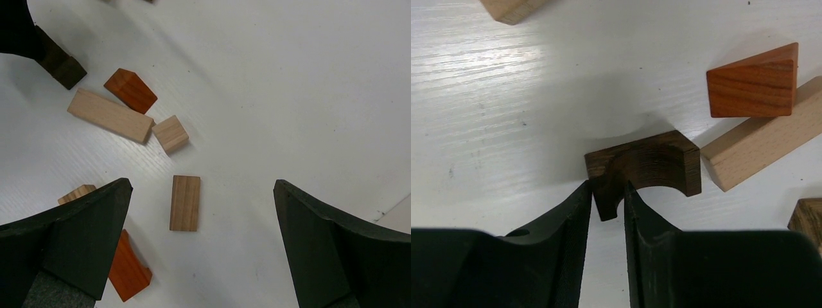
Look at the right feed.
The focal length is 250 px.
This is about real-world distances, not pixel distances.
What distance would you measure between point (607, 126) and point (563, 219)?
0.231ft

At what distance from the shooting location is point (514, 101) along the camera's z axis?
13.1 cm

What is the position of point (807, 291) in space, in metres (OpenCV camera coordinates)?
(0.022, 0.016, 0.029)

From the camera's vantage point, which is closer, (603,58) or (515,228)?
(603,58)

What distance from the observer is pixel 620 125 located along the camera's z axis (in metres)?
0.15

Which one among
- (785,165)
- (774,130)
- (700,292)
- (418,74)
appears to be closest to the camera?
(700,292)

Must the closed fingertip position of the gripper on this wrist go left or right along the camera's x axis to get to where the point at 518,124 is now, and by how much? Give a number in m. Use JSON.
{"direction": "left", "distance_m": 0.047}

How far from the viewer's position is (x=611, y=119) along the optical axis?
145 millimetres

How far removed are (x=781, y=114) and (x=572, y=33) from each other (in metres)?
0.12

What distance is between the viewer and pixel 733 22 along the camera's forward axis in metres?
0.14

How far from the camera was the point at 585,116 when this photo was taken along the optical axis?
14.2 centimetres

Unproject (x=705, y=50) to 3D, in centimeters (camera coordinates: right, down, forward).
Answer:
(5.0, -5.9, 13.9)

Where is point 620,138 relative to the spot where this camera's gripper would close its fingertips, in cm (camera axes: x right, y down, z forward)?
(0.9, -2.7, 0.1)

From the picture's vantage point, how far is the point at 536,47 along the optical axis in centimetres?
12.3

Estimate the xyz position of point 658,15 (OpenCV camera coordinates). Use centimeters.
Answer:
(2.1, -7.2, 12.7)

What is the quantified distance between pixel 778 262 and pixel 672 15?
0.13 meters

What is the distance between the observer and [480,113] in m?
0.13

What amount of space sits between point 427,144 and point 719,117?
0.541 feet

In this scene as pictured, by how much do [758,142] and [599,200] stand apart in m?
0.10

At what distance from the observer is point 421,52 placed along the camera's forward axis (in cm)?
11.5

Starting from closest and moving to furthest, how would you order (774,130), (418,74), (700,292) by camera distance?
(700,292), (418,74), (774,130)

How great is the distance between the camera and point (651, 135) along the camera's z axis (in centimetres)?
15.4

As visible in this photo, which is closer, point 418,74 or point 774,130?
point 418,74

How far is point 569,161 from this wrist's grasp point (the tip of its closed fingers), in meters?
0.03

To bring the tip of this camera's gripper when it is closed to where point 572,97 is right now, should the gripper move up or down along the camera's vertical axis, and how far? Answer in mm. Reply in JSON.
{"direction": "up", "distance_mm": 48}

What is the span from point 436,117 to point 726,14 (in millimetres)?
161

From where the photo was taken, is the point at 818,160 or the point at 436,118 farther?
the point at 818,160
